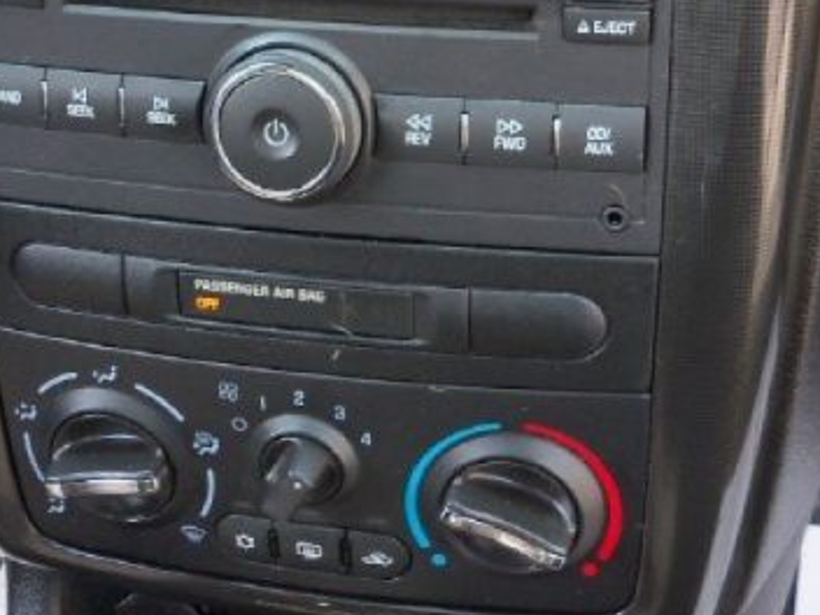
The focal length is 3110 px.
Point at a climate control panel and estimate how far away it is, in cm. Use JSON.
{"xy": [329, 478], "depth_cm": 91.4}
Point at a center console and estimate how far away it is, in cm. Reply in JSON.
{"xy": [343, 161], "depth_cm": 86.1}
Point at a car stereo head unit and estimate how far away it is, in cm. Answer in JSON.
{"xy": [320, 8], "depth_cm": 86.8}
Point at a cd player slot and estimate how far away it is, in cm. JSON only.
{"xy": [301, 8], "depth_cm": 86.9}
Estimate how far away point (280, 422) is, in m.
0.917
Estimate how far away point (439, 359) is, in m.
0.898
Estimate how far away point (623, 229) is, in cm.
87.0
